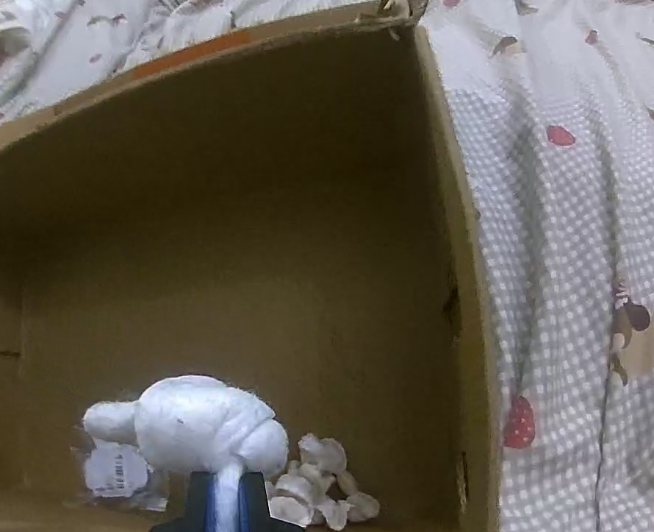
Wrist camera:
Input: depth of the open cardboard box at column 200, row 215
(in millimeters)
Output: 252 mm.
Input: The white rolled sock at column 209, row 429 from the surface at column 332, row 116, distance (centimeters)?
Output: 14.0 cm.
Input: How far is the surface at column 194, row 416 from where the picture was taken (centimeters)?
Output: 10.4 cm.
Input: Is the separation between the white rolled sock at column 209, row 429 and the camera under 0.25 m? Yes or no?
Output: Yes.
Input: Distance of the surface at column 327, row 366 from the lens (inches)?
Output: 8.4 in.
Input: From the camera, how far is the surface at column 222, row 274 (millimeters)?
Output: 240 mm.
